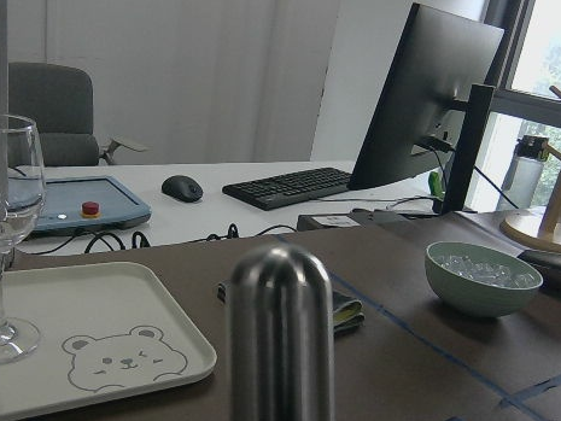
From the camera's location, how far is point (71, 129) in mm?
2266

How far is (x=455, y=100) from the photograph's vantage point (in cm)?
118.0

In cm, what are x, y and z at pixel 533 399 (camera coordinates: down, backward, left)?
(17.8, -53.8, -23.8)

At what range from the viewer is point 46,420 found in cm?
39.6

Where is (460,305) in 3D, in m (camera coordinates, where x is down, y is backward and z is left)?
(0.112, -0.672, -0.210)

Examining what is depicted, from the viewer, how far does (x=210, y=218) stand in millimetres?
1167

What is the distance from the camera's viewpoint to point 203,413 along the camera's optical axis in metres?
0.436

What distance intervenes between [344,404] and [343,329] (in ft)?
0.416

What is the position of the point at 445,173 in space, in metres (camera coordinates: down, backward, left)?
(-0.082, -1.282, -0.366)

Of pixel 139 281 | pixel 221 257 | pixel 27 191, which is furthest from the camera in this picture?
pixel 221 257

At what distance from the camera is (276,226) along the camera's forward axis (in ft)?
3.879

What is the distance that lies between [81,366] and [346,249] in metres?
0.459

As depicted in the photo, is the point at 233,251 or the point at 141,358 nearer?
the point at 141,358

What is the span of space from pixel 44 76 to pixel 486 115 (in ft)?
5.514

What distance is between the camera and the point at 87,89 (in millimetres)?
2269

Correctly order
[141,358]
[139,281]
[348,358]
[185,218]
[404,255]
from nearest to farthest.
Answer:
[141,358], [348,358], [139,281], [404,255], [185,218]

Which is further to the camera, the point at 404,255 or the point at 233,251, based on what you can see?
the point at 404,255

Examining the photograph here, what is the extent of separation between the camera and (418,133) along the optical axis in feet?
3.705

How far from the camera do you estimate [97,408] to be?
418 mm

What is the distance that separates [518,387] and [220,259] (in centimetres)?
36.7

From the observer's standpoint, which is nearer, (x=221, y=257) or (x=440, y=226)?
(x=221, y=257)

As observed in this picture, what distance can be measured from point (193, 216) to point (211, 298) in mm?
563

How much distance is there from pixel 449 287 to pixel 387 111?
39.3 centimetres
